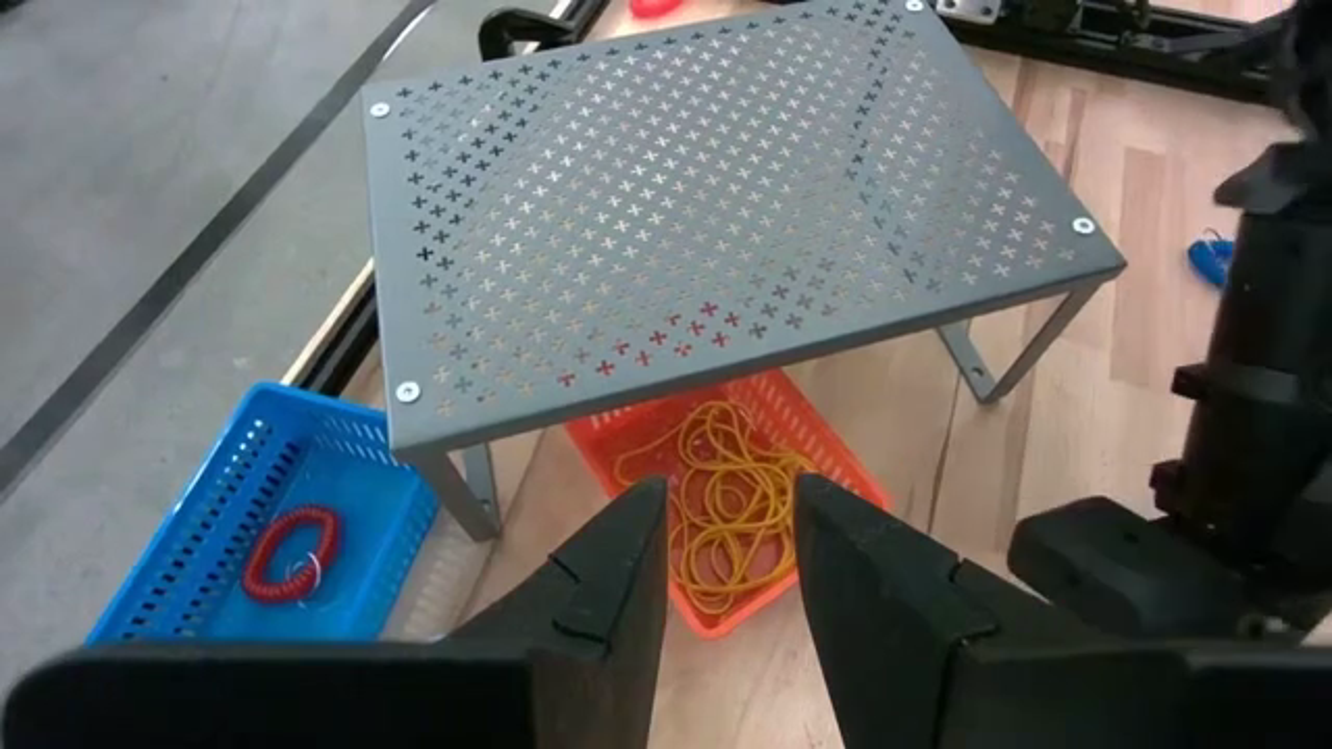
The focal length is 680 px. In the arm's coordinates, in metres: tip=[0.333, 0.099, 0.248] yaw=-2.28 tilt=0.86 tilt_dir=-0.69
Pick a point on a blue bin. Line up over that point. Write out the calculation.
Blue bin: pixel (252, 541)
Spot straight below the gripper: (706, 673)
Error right in the image: about -0.245 m
Error up in the image: about 0.065 m
Image right, in the arm's axes = (cos(yaw), sin(yaw)) = (cos(-2.28), sin(-2.28)) = (-0.651, -0.759)
Image up, in the arm's axes = (-sin(yaw), cos(yaw)) = (0.759, -0.651)
Move = error right * image right + error up * image up = -0.245 * (-0.651, -0.759) + 0.065 * (0.759, -0.651) = (0.209, 0.144) m
Target = tip + move = (0.333, 0.099) + (0.209, 0.144) = (0.542, 0.243) m
Distance to move = sqrt(0.209^2 + 0.144^2) = 0.254 m
Lined up before moving (within 0.02 m)? 0.254 >= 0.02, so no
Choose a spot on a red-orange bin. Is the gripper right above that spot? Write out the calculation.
Red-orange bin: pixel (721, 512)
Spot straight below the gripper: (706, 673)
Error right in the image: about 0.010 m
Error up in the image: about 0.080 m
Image right, in the arm's axes = (cos(yaw), sin(yaw)) = (cos(-2.28), sin(-2.28)) = (-0.651, -0.759)
Image up, in the arm's axes = (-sin(yaw), cos(yaw)) = (0.759, -0.651)
Move = error right * image right + error up * image up = 0.010 * (-0.651, -0.759) + 0.080 * (0.759, -0.651) = (0.054, -0.060) m
Target = tip + move = (0.333, 0.099) + (0.054, -0.060) = (0.387, 0.039) m
Distance to move = sqrt(0.054^2 + (-0.060)^2) = 0.081 m
Lined up (within 0.02 m)? 0.081 >= 0.02, so no
